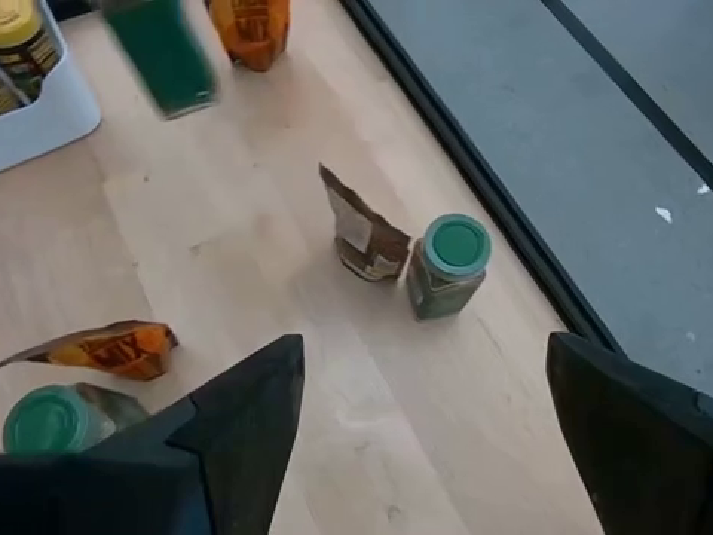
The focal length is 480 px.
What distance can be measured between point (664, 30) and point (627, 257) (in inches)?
38.10

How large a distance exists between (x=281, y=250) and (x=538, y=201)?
1172 millimetres

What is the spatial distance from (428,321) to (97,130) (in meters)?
0.36

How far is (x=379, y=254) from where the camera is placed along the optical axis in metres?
0.36

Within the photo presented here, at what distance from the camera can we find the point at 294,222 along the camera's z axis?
43.6 centimetres

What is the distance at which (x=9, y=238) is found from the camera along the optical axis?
42.7 centimetres

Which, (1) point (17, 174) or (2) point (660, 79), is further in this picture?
(2) point (660, 79)

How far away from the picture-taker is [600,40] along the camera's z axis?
1658 mm

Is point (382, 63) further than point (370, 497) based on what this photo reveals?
Yes

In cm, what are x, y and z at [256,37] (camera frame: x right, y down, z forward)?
(-9.5, -21.9, 46.2)

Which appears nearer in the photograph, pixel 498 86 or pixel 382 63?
pixel 382 63

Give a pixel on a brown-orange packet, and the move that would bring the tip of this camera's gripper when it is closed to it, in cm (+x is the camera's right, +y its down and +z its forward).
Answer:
(367, 235), offset (-0.7, -4.2, 24.3)

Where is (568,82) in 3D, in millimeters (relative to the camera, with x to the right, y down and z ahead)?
(713, -623, 1583)

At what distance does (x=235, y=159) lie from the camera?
46.0cm

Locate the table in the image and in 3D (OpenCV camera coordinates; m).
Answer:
(419, 390), at (0.051, 0.098, 0.383)

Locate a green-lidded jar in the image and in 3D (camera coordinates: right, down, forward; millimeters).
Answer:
[450,268], at (61, 0, 307)

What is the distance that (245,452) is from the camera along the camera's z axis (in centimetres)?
7.3

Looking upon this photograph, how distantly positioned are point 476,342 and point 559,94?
144.7 centimetres

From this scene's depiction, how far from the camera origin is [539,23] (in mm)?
1686

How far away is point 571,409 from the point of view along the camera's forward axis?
92mm
